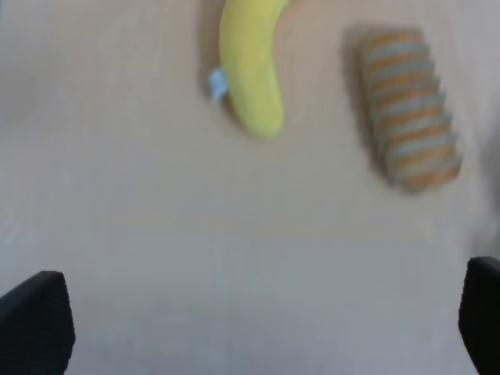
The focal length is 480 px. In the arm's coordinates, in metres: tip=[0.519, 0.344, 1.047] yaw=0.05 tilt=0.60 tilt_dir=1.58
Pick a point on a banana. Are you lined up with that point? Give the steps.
Banana: pixel (248, 21)
Spot straight below the gripper: (248, 285)
Offset right in the image ~ 0.004 m
Offset up in the image ~ 0.204 m
Image right, in the arm's axes = (cos(yaw), sin(yaw)) = (cos(0.05), sin(0.05)) = (0.999, 0.050)
Image up, in the arm's axes = (-sin(yaw), cos(yaw)) = (-0.050, 0.999)
Move = offset right * image right + offset up * image up = 0.004 * (0.999, 0.050) + 0.204 * (-0.050, 0.999) = (-0.006, 0.204) m
New position = tip + move = (0.519, 0.344) + (-0.006, 0.204) = (0.513, 0.548) m
Distance to move = sqrt((-0.006)**2 + 0.204**2) = 0.204 m
Lined up (within 0.02 m)? 0.204 >= 0.02, so no
